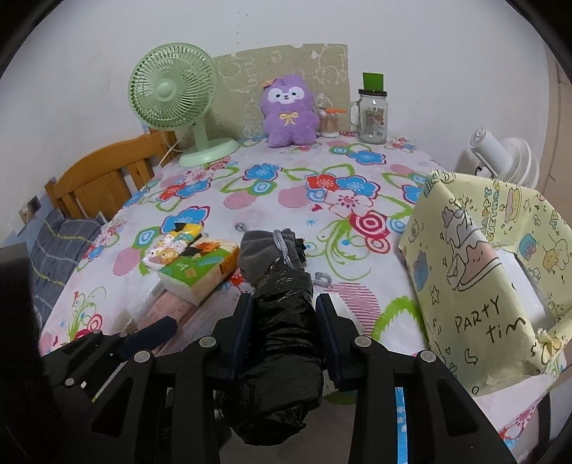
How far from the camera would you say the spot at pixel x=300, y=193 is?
12.8 in
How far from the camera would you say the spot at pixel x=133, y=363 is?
2.3 in
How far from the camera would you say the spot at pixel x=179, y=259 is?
8.0 in
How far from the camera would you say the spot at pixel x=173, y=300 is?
7.5 in
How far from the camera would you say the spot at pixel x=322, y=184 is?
13.3 in
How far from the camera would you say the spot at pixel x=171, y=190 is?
16.0 in
